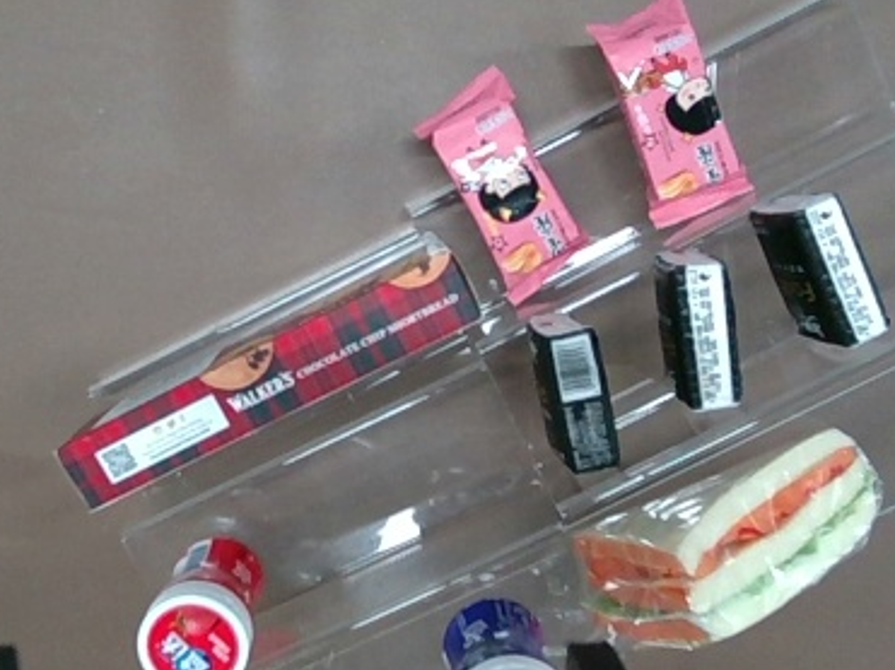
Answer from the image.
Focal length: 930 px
(1) To retreat from the biscuit box located at x=266, y=379, should a gripper at the image's centre head left or right in the picture?
Solution: Right.
(2) Imagine wiping the image blank with a sideways stroke beginning at the right border. Does the pink snack packet located at x=691, y=162 vanish ahead of the centre point?
Solution: Yes.
